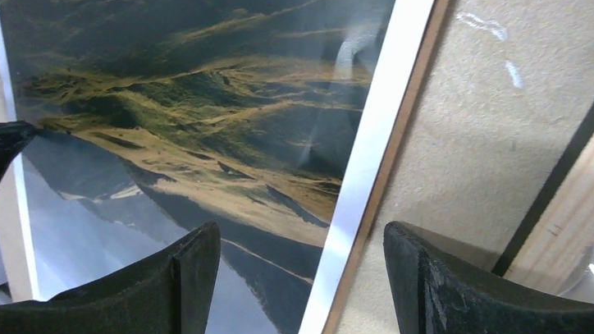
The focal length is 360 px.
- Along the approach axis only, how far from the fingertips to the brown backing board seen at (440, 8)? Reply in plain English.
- Measured along the approach axis, the fingertips are short of the brown backing board seen at (440, 8) by 1.6 inches.
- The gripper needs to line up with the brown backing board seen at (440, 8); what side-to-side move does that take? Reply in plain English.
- The horizontal offset in the image from the tool tip to the brown backing board seen at (440, 8) is 1.8 inches to the right.
